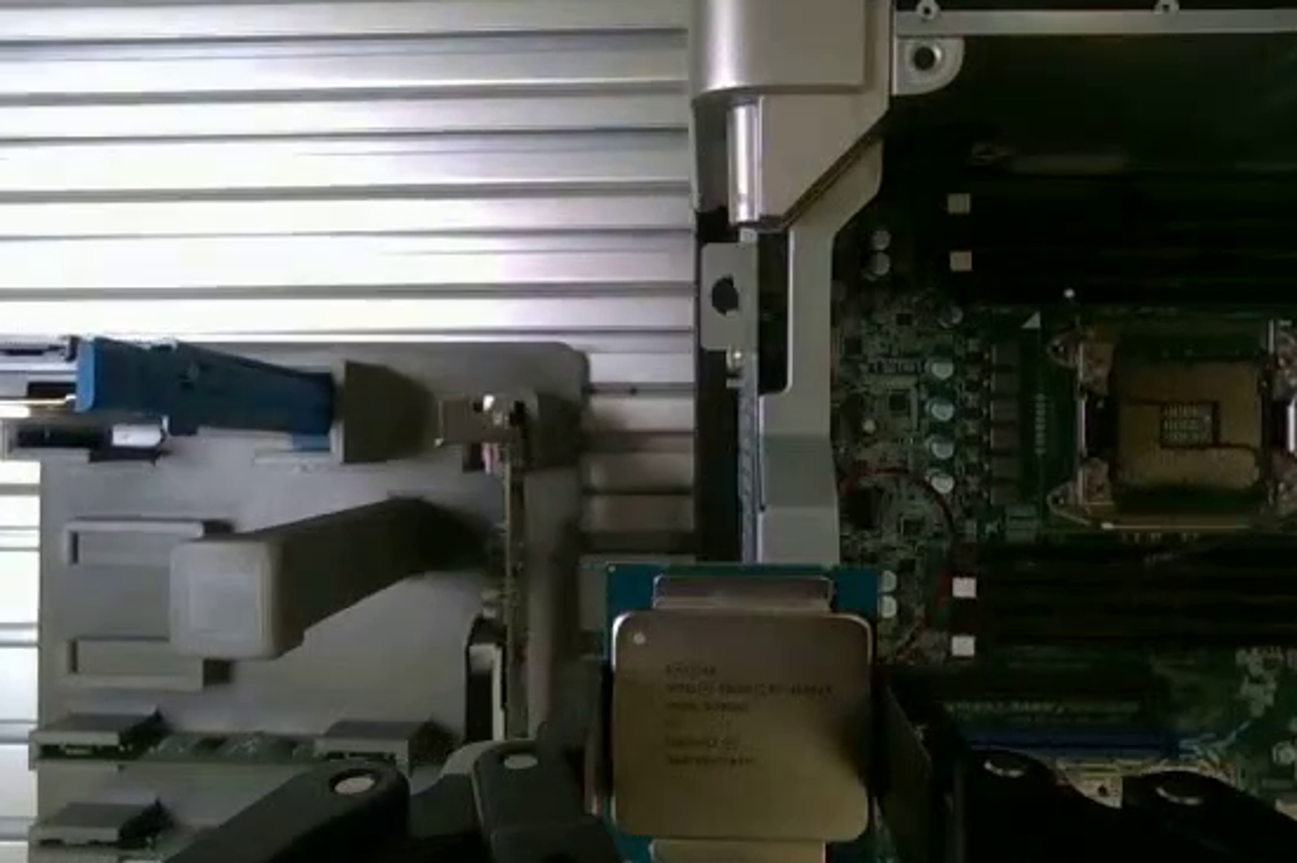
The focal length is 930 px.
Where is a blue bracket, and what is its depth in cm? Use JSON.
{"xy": [189, 385], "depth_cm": 23.8}
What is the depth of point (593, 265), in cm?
36.6
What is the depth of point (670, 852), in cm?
13.6
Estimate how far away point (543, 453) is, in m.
0.36
